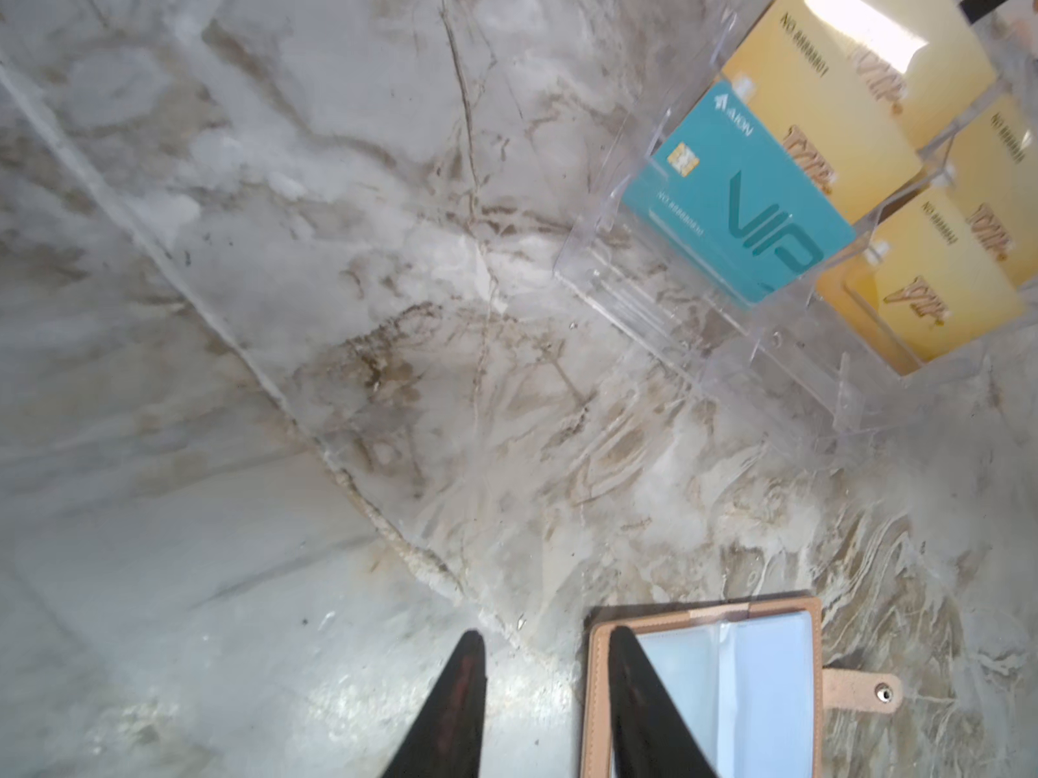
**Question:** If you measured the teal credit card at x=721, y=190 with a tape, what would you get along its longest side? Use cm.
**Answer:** 8.4

